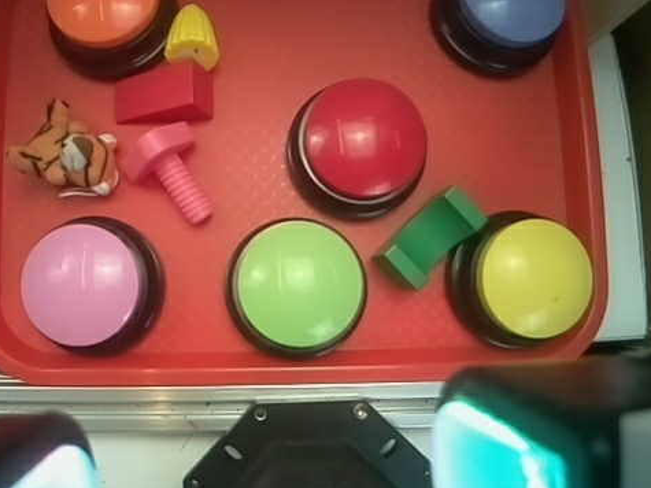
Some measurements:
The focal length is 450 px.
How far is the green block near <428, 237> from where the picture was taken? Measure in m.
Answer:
Roughly 0.291 meters from the viewpoint.
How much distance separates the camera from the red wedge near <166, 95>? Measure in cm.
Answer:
Depth: 27.5 centimeters.
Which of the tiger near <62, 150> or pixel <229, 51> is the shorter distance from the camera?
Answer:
The tiger near <62, 150>.
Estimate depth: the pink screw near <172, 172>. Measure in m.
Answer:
Maybe 0.263 meters.
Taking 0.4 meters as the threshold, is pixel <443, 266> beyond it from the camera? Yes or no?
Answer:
no
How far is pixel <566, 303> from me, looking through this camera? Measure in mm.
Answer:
Around 275 millimeters.
